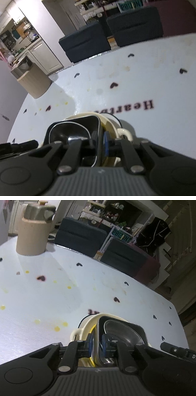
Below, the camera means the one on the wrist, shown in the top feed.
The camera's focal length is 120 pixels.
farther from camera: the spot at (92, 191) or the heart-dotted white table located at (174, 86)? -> the heart-dotted white table located at (174, 86)
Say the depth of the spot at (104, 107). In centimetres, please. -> 34.3 cm
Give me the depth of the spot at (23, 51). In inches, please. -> 85.2 in
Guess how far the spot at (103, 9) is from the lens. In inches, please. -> 58.9 in
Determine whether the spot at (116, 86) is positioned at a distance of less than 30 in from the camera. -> yep
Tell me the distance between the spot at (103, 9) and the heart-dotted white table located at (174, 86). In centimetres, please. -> 181.6 cm
